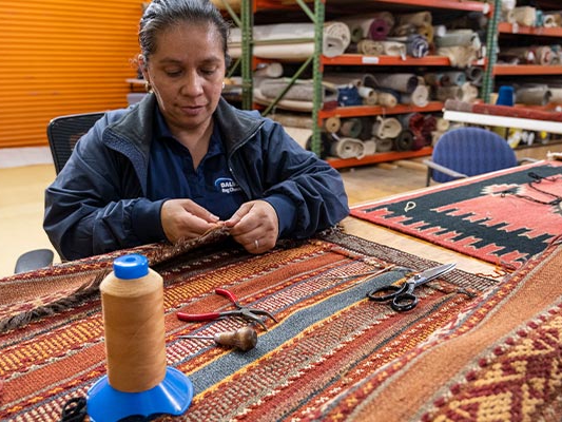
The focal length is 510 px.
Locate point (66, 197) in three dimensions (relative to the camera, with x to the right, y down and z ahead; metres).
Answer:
(-0.52, -0.03, 1.20)

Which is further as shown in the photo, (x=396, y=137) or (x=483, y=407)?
(x=396, y=137)

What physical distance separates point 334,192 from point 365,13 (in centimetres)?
457

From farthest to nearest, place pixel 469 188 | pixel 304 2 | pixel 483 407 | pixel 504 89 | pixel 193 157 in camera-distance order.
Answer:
pixel 304 2 → pixel 504 89 → pixel 469 188 → pixel 193 157 → pixel 483 407

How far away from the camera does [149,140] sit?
131cm

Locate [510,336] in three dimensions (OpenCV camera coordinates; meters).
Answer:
(0.28, 0.15, 0.63)

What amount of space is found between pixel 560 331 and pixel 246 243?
68cm

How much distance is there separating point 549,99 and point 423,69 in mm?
1765

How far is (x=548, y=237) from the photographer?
1.38m

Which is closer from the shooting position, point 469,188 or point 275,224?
point 275,224

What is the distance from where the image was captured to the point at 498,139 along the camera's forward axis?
2.78 metres

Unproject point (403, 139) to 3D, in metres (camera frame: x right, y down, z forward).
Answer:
(1.28, -0.75, 5.37)

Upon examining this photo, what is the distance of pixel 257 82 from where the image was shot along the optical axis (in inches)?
201

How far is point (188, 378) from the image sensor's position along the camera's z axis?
2.30ft

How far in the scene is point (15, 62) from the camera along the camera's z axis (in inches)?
226

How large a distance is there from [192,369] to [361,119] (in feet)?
15.3

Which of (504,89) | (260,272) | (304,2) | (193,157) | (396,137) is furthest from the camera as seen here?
(396,137)

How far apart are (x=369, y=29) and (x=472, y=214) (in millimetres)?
3513

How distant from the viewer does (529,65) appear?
5902mm

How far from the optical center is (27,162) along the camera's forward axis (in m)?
5.44

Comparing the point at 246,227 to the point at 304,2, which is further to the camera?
the point at 304,2

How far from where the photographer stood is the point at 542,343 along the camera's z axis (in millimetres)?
616

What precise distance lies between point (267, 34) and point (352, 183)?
1622mm
